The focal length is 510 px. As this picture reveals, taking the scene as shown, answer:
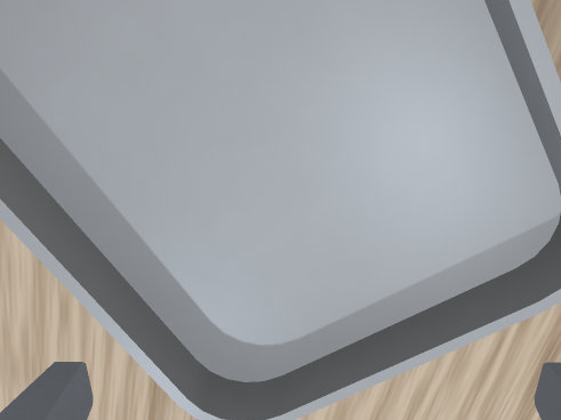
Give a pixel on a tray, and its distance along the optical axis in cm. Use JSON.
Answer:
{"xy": [269, 144], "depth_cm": 20.6}

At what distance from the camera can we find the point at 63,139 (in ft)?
0.681

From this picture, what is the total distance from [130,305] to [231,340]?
0.170 feet

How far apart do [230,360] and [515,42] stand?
0.624 feet

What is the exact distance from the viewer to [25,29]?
0.189 meters

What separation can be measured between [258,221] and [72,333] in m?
0.112

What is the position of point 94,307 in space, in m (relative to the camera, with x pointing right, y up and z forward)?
(-0.076, -0.040, 0.214)

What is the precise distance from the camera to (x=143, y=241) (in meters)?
0.228

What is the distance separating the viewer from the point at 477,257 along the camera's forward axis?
228 millimetres

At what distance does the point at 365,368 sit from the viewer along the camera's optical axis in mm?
234

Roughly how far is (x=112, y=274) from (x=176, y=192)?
0.161 ft

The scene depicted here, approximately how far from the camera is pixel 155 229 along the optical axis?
22.5cm

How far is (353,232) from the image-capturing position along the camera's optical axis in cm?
22.4

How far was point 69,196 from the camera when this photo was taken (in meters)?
0.219

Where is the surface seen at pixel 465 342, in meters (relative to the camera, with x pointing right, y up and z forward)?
(0.080, -0.057, 0.219)
